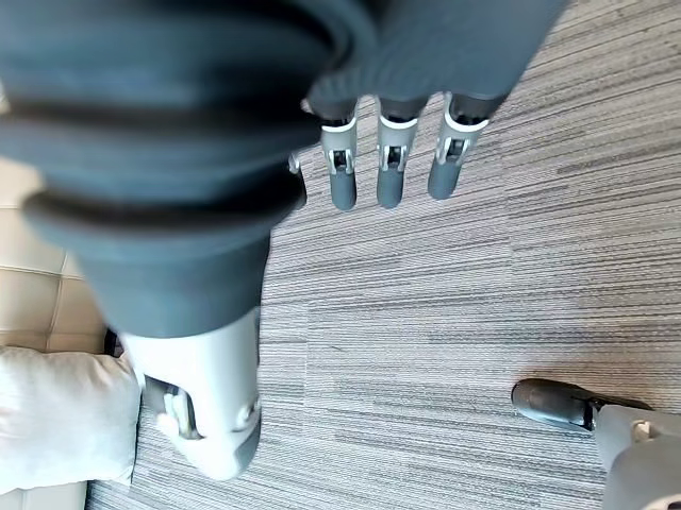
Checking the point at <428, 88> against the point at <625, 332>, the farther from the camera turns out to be the point at <625, 332>.
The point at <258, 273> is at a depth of 2.6 inches.
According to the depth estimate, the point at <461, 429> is 23.2 inches from the camera.
